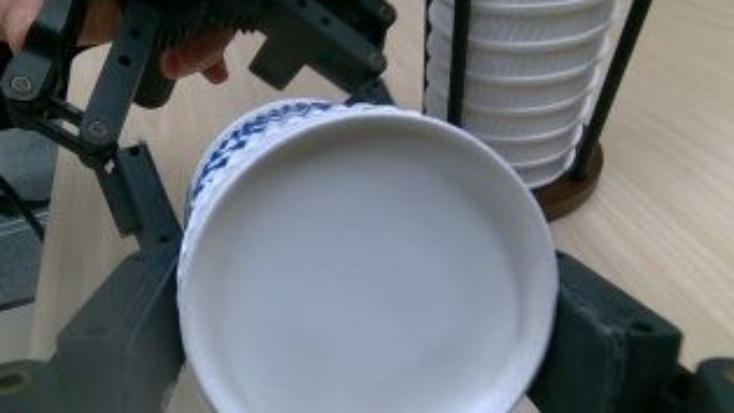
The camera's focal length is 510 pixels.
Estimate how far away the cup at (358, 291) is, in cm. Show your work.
Real size ≈ 5.7 cm
Edge pixels: (177, 278), (554, 307)
Size in the image = √((554 - 177)² + (307 - 278)²) = 378 px
Depth = focal length × real size / size in the image = 510 × 5.7 / 378 = 7.7 cm
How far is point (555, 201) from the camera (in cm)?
24.8
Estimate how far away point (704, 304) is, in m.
0.213
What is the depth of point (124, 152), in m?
0.144
